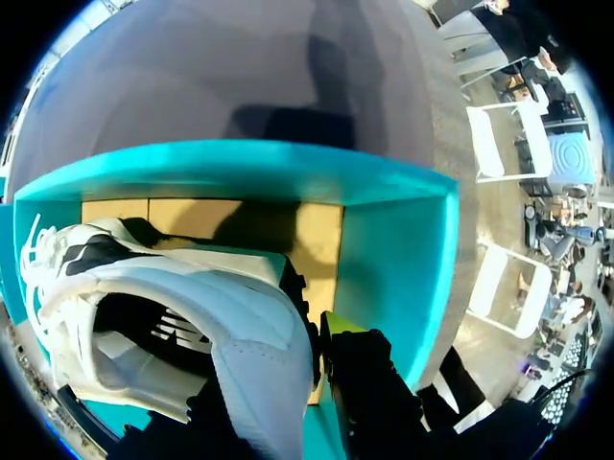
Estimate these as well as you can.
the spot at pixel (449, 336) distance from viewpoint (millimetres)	260
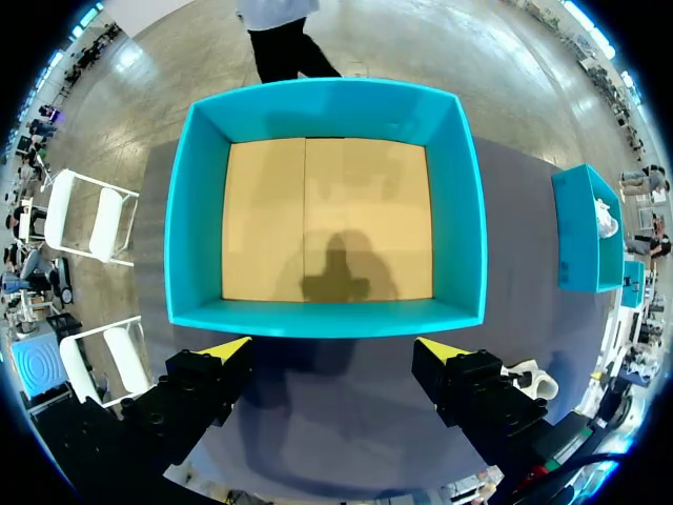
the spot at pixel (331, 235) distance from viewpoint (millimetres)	343
